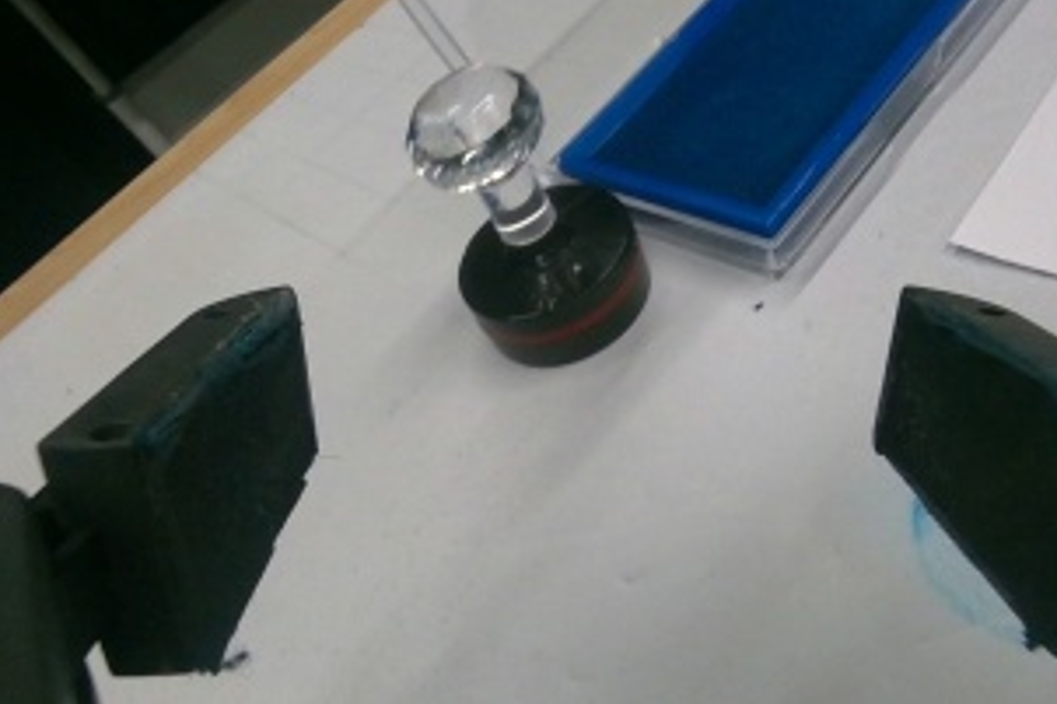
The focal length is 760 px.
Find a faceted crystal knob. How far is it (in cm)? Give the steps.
Pixel: (477, 124)
Edge pixels: (413, 166), (531, 151)
Apparent size = √((531 − 413)² + (166 − 151)²) = 119 px
True size ≈ 2.9 cm
Depth = focal length × true size / apparent size = 760 × 2.9 / 119 = 18.5 cm
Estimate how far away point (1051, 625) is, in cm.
7.6
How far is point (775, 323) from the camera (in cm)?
19.6
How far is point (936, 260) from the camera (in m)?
0.189
